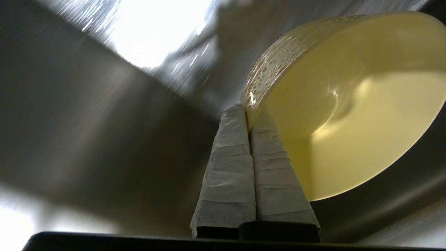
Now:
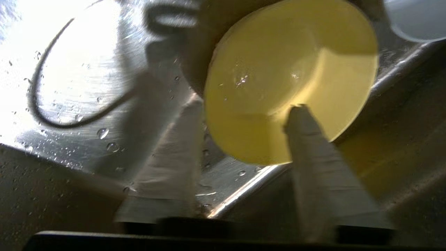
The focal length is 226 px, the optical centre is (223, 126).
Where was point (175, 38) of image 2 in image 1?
[241, 15]
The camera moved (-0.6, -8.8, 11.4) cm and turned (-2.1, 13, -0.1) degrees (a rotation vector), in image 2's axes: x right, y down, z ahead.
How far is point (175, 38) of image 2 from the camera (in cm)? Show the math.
In image 1: (241, 15)
Lens distortion: small
With the camera's turn undone = (241, 15) rotated by (2.1, -13, 0.1) degrees = (189, 4)
Shift in y = 4 - 38 = -34 px
Pixels from centre = 4 - 126 = -122 px
Depth = (focal length * move down - pixels from centre * move ahead) / shift = (226 * (-8.8) - (-122) * 11.4) / (-34) = (-1988.8 - (-1390.8)) / (-34) = -598 / (-34) = 17.6 cm
